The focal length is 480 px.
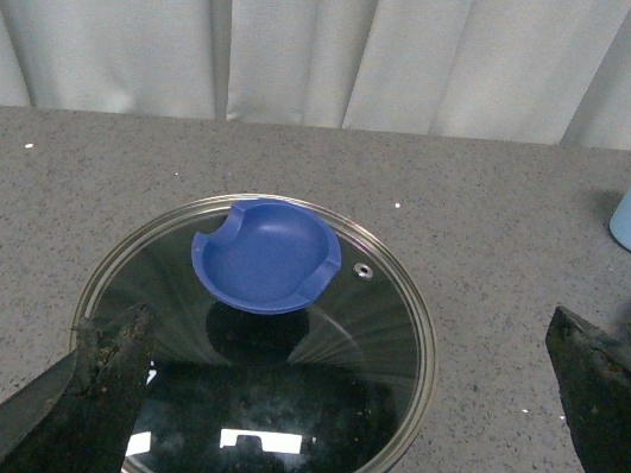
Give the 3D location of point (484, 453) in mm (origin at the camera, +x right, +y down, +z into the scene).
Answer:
(101, 130, 285)

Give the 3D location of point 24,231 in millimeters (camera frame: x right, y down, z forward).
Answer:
(-221, -4, 352)

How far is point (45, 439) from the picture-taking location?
64mm

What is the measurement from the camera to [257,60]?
441 millimetres

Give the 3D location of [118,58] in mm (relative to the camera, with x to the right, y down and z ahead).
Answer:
(-186, -168, 441)

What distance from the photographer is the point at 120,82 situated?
459 mm

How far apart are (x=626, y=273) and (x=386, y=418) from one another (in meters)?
0.329

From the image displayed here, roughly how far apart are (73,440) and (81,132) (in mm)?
439

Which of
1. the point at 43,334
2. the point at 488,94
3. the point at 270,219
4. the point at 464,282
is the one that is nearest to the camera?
the point at 270,219

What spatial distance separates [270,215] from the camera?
0.208 meters

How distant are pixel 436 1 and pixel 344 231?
0.264 metres

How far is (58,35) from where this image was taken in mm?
430

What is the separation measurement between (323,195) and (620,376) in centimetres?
36.0

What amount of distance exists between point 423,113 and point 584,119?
20.2cm

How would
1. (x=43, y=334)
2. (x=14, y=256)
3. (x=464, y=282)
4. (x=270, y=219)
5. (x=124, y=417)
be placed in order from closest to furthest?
(x=124, y=417), (x=270, y=219), (x=43, y=334), (x=14, y=256), (x=464, y=282)

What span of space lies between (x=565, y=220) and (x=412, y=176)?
0.151 m

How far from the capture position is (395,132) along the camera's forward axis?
526 mm

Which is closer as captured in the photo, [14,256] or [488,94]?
[14,256]

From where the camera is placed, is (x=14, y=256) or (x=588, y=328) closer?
(x=588, y=328)

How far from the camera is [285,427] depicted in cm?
19.3

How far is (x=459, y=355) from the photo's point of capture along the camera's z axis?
0.332 m

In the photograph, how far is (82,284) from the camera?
326 millimetres
